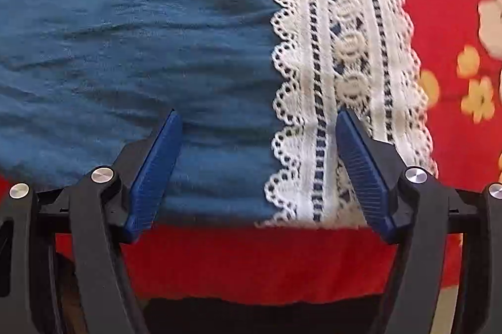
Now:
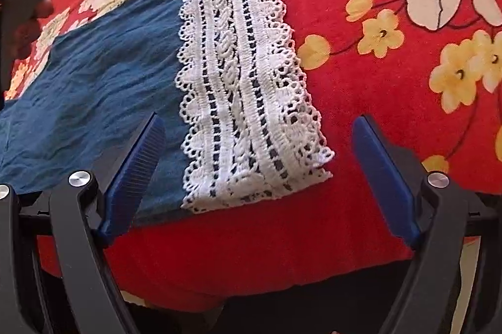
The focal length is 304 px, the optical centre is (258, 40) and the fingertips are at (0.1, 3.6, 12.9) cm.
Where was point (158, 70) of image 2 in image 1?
[232, 25]
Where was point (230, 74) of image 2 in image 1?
[353, 87]
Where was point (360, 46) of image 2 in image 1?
[464, 103]
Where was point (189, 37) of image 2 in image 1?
[288, 4]
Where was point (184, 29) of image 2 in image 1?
out of view
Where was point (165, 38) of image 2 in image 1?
out of view
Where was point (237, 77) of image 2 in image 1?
[366, 97]
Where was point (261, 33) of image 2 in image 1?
[393, 52]
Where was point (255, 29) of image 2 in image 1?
[388, 44]
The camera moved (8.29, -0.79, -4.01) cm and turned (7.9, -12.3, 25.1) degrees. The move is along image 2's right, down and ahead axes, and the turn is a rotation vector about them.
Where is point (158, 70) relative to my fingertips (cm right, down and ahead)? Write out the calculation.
In image 1: (232, 25)
Lens distortion: small
Without the rotation = (232, 25) rotated by (-7.9, 12.3, -25.1) degrees = (301, 64)
Disparity in x = 301 - 158 = 143 px
Pixels from centre = 301 - 258 = 43 px
Depth = (focal length * move right - pixels from centre * move ahead) / disparity = (304 * 8.29 - 43 * (-4.01)) / 143 = (2520.16 - (-172.43)) / 143 = 2692.59 / 143 = 18.8 cm
Right of the camera ≈ -6.5 cm
Down from the camera ≈ 2.0 cm
From the fingertips = (right, down, depth) - fingertips = (-6.5, 2.0, 18.8) - (0.1, 3.6, 12.9) = (-6.6, -1.6, 5.9) cm
Is that point where the fingertips would close? no
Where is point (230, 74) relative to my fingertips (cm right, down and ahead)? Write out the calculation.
In image 1: (353, 87)
Lens distortion: small
Without the rotation = (353, 87) rotated by (-7.9, 12.3, -25.1) degrees = (455, 71)
Disparity in x = 455 - 230 = 225 px
Pixels from centre = 455 - 258 = 197 px
Depth = (focal length * move right - pixels from centre * move ahead) / disparity = (304 * 8.29 - 197 * (-4.01)) / 225 = (2520.16 - (-789.97)) / 225 = 3310.13 / 225 = 14.7 cm
Right of the camera = (x - centre x) * depth / focal length = (230 - 258) * 14.7 / 304 = -1.4 cm
Down from the camera = (y - centre y) * depth / focal length = (74 - 40) * 14.7 / 304 = 1.6 cm
From the fingertips = (right, down, depth) - fingertips = (-1.4, 1.6, 14.7) - (0.1, 3.6, 12.9) = (-1.5, -2.0, 1.8) cm
Is that point where the fingertips would close? no
